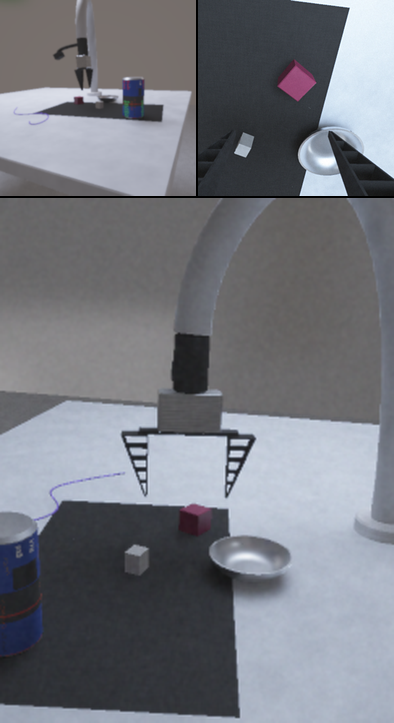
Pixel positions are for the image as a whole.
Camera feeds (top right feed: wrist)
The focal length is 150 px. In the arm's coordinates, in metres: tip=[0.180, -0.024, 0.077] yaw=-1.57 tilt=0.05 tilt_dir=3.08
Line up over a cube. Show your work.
Cube: pixel (296, 80)
Where the gripper would land: (282, 102)
Gap right in the image: about 0.016 m
Gap up in the image: about 0.048 m
Image right, in the arm's axes = (cos(yaw), sin(yaw)) = (cos(-1.57), sin(-1.57)) = (0.001, -1.000)
Image up, in the arm's axes = (-sin(yaw), cos(yaw)) = (1.000, 0.001)
Move = gap right * image right + gap up * image up = 0.016 * (0.001, -1.000) + 0.048 * (1.000, 0.001) = (0.048, -0.016) m
New position = tip + move = (0.180, -0.024) + (0.048, -0.016) = (0.228, -0.040) m
Length of the move = sqrt(0.048^2 + (-0.016)^2) = 0.051 m
Lined up already (within 0.02 m)? 0.051 >= 0.02, so no
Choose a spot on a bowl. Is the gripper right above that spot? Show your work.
Bowl: pixel (321, 151)
Where the gripper would land: (282, 102)
Gap right in the image: about 0.071 m
Gap up in the image: about -0.093 m
Image right, in the arm's axes = (cos(yaw), sin(yaw)) = (cos(-1.57), sin(-1.57)) = (0.001, -1.000)
Image up, in the arm's axes = (-sin(yaw), cos(yaw)) = (1.000, 0.001)
Move = gap right * image right + gap up * image up = 0.071 * (0.001, -1.000) + (-0.093) * (1.000, 0.001) = (-0.093, -0.071) m
New position = tip + move = (0.180, -0.024) + (-0.093, -0.071) = (0.087, -0.095) m
Length of the move = sqrt((-0.093)^2 + (-0.071)^2) = 0.117 m
Lined up (within 0.02 m)? 0.117 >= 0.02, so no
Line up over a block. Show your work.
Block: pixel (244, 145)
Where the gripper would land: (282, 102)
Gap right in the image: about -0.056 m
Gap up in the image: about -0.062 m
Image right, in the arm's axes = (cos(yaw), sin(yaw)) = (cos(-1.57), sin(-1.57)) = (0.001, -1.000)
Image up, in the arm's axes = (-sin(yaw), cos(yaw)) = (1.000, 0.001)
Move = gap right * image right + gap up * image up = -0.056 * (0.001, -1.000) + (-0.062) * (1.000, 0.001) = (-0.062, 0.056) m
New position = tip + move = (0.180, -0.024) + (-0.062, 0.056) = (0.118, 0.032) m
Length of the move = sqrt((-0.062)^2 + 0.056^2) = 0.084 m
Lined up already (within 0.02 m)? 0.084 >= 0.02, so no
